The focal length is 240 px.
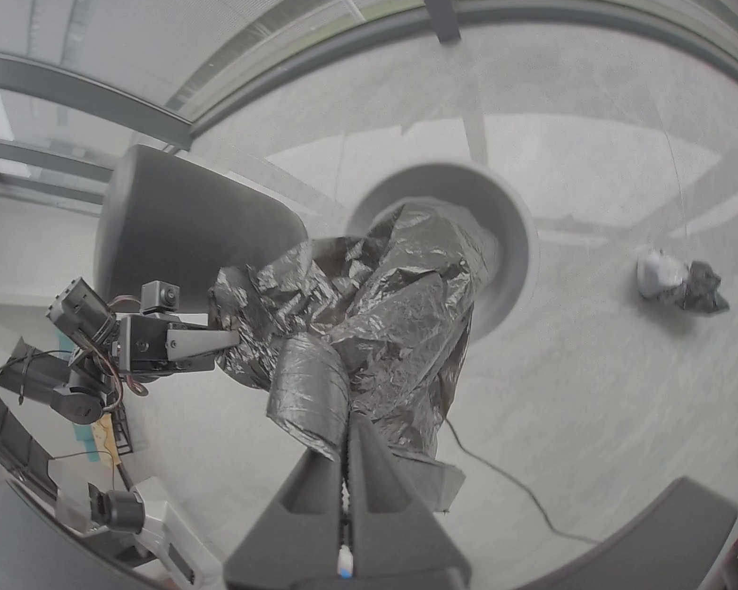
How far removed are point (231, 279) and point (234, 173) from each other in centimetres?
85.6

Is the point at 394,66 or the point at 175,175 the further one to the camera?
the point at 394,66

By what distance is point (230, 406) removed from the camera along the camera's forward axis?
2.526 feet

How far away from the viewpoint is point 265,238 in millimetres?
448

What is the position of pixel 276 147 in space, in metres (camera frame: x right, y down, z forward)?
(-0.288, -0.479, 0.678)

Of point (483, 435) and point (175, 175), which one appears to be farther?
point (483, 435)

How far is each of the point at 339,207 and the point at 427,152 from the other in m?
0.24

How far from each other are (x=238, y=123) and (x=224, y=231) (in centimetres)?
80.7

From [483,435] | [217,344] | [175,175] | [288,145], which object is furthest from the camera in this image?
[288,145]

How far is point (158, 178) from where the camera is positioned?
0.828ft

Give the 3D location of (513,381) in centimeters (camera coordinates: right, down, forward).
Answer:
(25.1, 14.7, 38.2)

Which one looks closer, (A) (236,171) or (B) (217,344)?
(B) (217,344)

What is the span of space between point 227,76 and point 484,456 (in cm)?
143.1

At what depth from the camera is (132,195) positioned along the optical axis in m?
0.22

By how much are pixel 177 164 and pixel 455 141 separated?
519 mm

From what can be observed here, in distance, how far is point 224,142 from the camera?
0.84 meters

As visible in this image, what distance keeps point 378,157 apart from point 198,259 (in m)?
0.44

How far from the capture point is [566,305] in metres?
0.35

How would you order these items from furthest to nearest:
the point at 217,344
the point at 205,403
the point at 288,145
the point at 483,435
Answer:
the point at 205,403 > the point at 288,145 > the point at 483,435 > the point at 217,344

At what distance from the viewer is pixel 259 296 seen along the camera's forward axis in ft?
0.58

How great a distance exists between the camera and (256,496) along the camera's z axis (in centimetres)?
72.0

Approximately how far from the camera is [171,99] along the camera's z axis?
731 mm

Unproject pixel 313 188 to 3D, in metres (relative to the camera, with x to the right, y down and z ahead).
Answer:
(-0.143, -0.283, 0.604)
